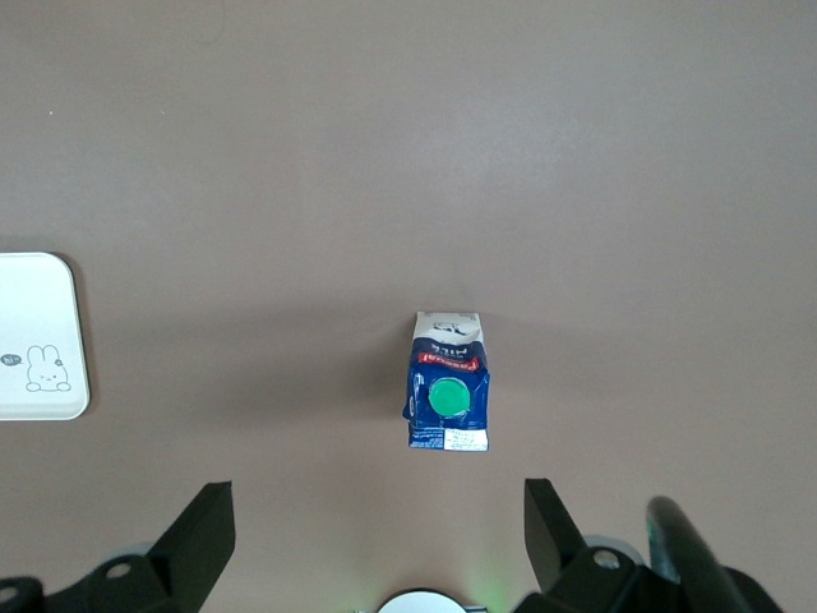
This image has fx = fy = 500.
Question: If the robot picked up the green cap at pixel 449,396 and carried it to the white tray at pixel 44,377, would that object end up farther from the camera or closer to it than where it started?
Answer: Farther.

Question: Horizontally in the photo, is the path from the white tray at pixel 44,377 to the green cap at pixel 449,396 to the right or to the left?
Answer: Right.

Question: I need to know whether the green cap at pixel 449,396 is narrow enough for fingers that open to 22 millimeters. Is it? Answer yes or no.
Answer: No.

